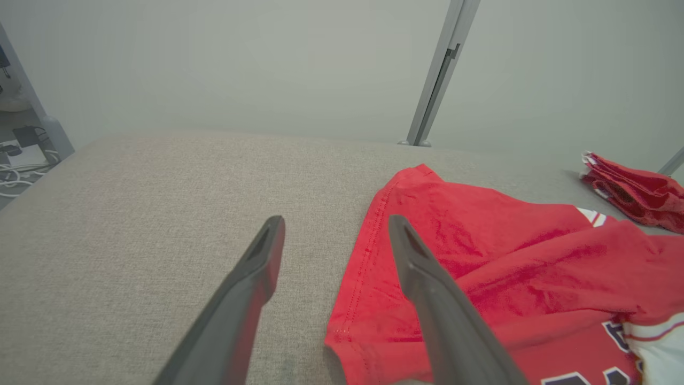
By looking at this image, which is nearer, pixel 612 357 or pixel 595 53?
pixel 612 357

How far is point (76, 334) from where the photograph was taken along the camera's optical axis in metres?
0.173

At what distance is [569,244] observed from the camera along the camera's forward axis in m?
0.234

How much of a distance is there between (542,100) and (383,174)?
2.276 feet

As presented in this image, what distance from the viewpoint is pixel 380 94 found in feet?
2.254

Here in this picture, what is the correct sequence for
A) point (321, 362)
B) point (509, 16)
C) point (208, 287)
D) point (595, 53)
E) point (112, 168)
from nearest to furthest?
point (321, 362) → point (208, 287) → point (112, 168) → point (509, 16) → point (595, 53)

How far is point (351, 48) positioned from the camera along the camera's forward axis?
61.1cm

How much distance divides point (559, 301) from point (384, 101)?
58.8cm

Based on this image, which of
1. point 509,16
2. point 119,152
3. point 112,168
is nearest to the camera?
point 112,168

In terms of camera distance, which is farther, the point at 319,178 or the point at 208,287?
the point at 319,178

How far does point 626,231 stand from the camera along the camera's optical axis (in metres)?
0.255

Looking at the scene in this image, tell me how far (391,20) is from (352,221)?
517mm

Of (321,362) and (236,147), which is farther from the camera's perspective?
(236,147)

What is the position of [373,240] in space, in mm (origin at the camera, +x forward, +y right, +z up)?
(259, 32, -52)

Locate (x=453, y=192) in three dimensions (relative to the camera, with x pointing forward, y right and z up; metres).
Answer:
(0.284, 0.121, -0.006)

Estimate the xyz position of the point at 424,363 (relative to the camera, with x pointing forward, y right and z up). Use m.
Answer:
(0.153, 0.049, -0.104)

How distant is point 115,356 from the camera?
16.7 cm

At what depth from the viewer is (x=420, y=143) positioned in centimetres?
80.4

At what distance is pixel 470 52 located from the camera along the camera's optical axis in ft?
2.138

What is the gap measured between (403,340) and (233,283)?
0.146 m

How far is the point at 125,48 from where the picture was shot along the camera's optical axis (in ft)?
1.826

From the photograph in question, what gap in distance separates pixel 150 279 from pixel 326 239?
0.491ft

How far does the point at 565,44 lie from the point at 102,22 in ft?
3.574
